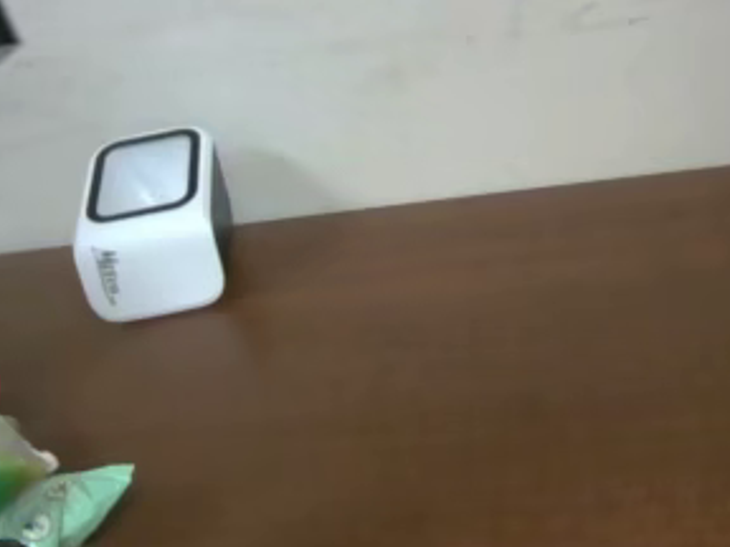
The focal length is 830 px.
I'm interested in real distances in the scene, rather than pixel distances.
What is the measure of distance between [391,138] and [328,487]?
1.052 feet

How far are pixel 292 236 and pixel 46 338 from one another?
0.18 metres

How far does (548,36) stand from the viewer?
0.57m

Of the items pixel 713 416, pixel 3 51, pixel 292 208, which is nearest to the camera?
pixel 3 51

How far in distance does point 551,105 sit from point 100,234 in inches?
12.75

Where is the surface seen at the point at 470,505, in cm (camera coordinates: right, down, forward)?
(4.5, 9.8, 34.5)

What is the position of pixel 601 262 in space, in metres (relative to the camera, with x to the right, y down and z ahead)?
(0.149, -0.007, 0.504)

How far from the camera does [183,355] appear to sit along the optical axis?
51.0cm

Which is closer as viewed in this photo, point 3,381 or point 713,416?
point 713,416

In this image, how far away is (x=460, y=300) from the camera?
500 mm

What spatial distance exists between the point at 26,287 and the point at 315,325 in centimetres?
26.8

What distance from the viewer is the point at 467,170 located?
0.63 meters

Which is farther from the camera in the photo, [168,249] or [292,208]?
[292,208]

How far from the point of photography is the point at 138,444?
0.44 meters

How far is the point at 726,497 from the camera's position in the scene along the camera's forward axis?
31.5cm

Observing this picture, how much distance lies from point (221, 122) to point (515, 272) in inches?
10.40

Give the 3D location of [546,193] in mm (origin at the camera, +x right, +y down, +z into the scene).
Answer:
(137, -60, 610)

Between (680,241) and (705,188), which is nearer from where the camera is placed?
(680,241)

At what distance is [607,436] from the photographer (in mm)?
362

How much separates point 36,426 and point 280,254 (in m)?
0.21

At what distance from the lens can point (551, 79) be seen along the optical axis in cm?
58.5

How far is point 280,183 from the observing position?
65.6 centimetres

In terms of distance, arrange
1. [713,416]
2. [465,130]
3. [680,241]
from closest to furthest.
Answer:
1. [713,416]
2. [680,241]
3. [465,130]
